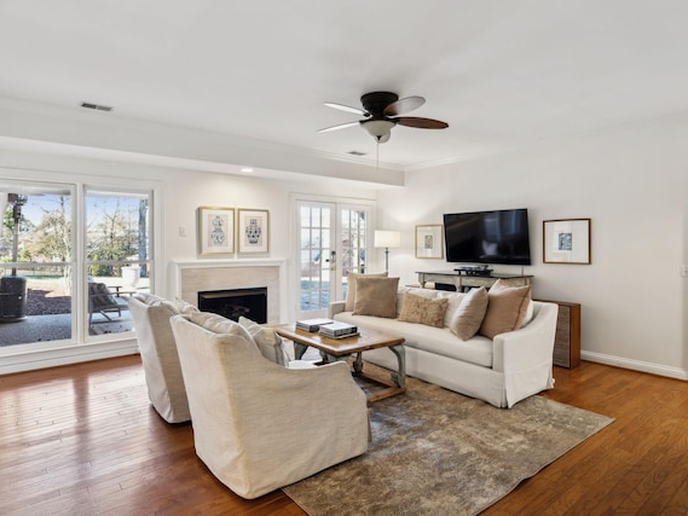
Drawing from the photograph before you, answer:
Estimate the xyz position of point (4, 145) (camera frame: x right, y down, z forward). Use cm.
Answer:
(-321, -106, 392)

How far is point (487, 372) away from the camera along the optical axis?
11.3 ft

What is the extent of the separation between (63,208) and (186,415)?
297 centimetres

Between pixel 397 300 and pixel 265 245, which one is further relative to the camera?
pixel 265 245

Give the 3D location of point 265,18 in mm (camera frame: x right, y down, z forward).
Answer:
(-438, -1327, 2340)

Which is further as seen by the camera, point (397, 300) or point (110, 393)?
point (397, 300)

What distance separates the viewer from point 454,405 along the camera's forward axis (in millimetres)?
3438

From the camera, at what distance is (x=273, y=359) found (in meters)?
2.33

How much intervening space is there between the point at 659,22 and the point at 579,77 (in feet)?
2.66

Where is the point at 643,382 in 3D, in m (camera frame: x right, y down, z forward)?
(2.84, 1.18, 4.11)

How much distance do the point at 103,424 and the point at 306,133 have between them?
11.1 ft

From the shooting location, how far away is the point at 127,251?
4.97 meters

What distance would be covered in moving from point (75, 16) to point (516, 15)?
2414mm

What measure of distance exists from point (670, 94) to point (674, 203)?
3.68ft

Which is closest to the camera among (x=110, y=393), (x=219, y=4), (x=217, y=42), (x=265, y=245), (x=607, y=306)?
(x=219, y=4)

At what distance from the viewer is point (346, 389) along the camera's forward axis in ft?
8.24

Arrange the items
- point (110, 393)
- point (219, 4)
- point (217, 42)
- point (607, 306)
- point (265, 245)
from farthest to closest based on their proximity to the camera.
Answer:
point (265, 245), point (607, 306), point (110, 393), point (217, 42), point (219, 4)

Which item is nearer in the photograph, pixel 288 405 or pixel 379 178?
pixel 288 405

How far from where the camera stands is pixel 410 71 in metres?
3.06

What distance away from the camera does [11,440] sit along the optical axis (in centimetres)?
281

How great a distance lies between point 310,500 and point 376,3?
2595 millimetres

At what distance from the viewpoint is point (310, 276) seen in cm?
660

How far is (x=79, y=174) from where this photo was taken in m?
4.55
